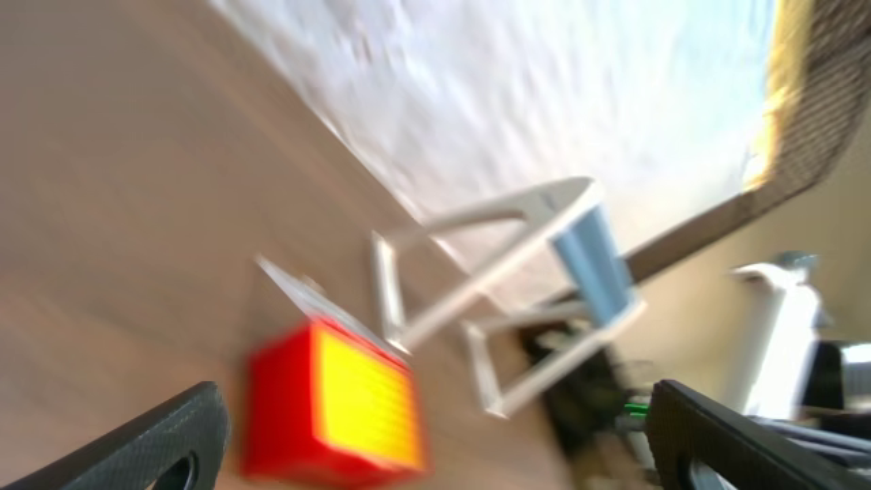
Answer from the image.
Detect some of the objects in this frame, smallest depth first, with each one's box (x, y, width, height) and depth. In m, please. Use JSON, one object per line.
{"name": "red and yellow box", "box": [242, 317, 183, 170], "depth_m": 0.261}
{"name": "white chair", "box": [373, 178, 269, 238], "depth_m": 0.466}

